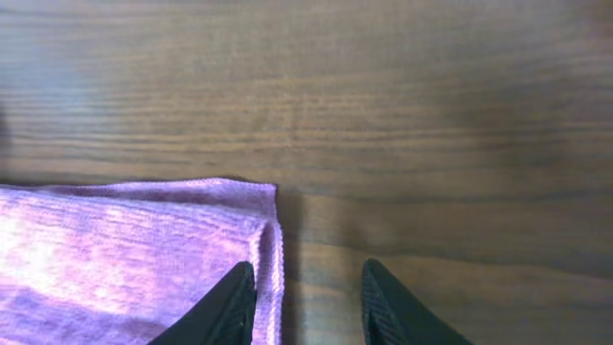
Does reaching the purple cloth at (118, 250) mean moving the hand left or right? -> Left for the purple cloth.
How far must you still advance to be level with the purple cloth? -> Something like 1.8 in.
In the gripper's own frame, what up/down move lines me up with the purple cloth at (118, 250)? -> It's 1.0 in down in the gripper's frame.
